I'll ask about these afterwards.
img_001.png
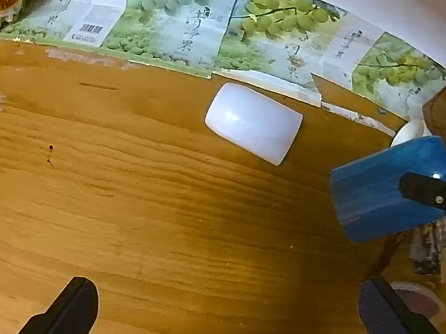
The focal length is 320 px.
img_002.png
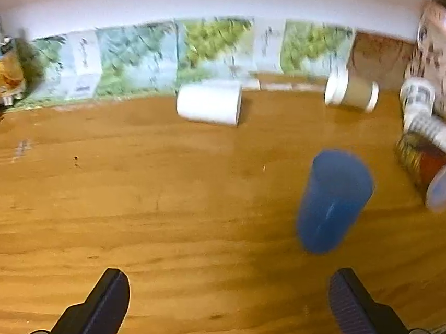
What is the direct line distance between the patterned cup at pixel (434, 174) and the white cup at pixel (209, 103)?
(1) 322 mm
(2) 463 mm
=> 1
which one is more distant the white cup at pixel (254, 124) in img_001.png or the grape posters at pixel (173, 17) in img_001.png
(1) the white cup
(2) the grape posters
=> 2
